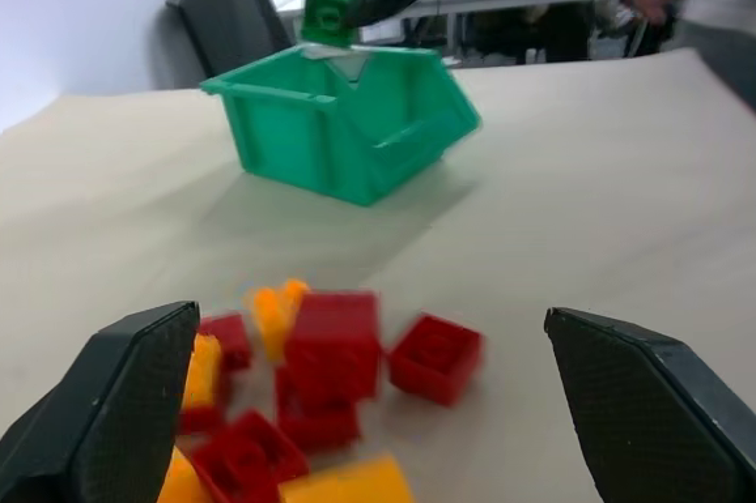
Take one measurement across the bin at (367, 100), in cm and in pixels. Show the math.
Physical size ≈ 18.8 cm
Opposite edges: (244, 165), (441, 62)
Apparent size = √((441 - 244)² + (165 - 62)²) = 222 px
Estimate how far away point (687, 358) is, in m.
0.072
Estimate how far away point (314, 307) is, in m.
0.217
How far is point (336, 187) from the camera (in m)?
0.397
